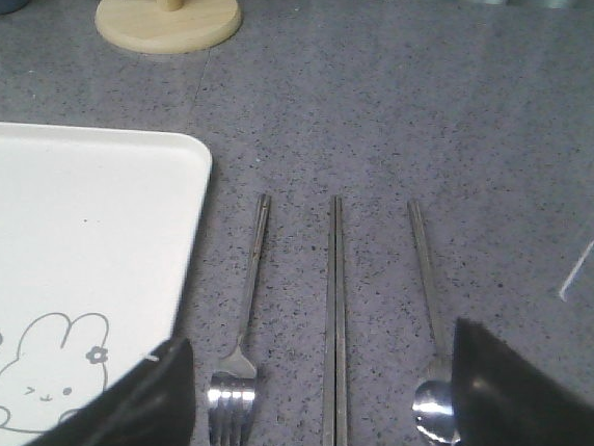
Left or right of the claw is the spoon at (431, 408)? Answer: Right.
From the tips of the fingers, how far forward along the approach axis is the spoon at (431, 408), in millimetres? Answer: About 132 mm.
